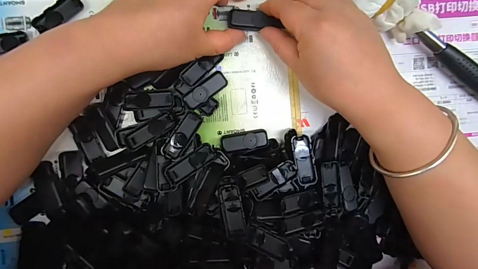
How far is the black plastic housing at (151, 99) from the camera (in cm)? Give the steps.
Edge pixels: (123, 101), (174, 99)
Physical span ≈ 4.7 cm
Span in the image = sqrt((174 - 123)^2 + (101 - 99)^2) = 51 px
Focal length ≈ 270 px
Depth = focal length * physical span / span in the image = 270 * 4.7 / 51 = 24.9 cm
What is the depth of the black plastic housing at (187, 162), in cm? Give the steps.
Edge pixels: (167, 179), (213, 150)
Physical span ≈ 4.9 cm
Span in the image = sqrt((213 - 167)^2 + (179 - 150)^2) = 54 px
Depth = focal length * physical span / span in the image = 270 * 4.9 / 54 = 24.5 cm
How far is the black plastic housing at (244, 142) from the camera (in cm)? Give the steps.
Edge pixels: (221, 146), (267, 138)
Physical span ≈ 4.7 cm
Span in the image = sqrt((267 - 221)^2 + (146 - 138)^2) = 47 px
Depth = focal length * physical span / span in the image = 270 * 4.7 / 47 = 27.0 cm
